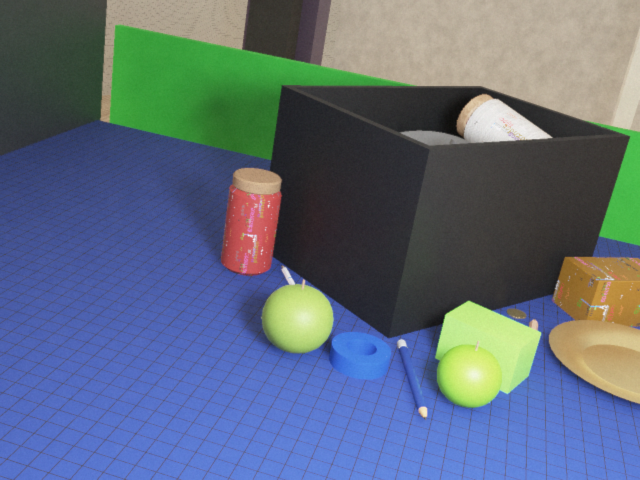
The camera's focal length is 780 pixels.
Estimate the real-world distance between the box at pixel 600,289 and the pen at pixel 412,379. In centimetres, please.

The box at pixel 600,289 and the pen at pixel 412,379 sit about 31.9 cm from each other.

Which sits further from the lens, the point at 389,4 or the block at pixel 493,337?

Between the block at pixel 493,337 and the point at 389,4, the one lying at greater depth is the point at 389,4.

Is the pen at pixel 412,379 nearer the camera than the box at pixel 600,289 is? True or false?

True.

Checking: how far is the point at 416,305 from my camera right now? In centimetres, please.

In this image, the depth of the point at 416,305 is roughly 88.1 cm.

